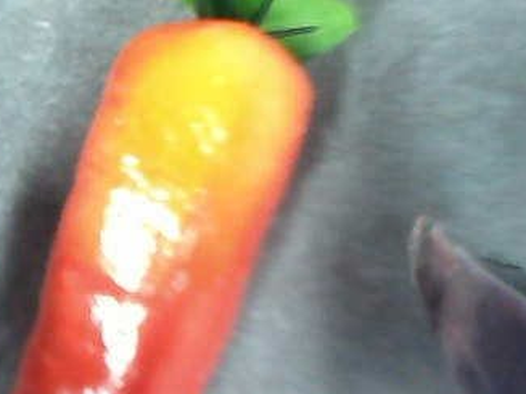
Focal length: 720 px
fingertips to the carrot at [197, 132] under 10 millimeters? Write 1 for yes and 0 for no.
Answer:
0
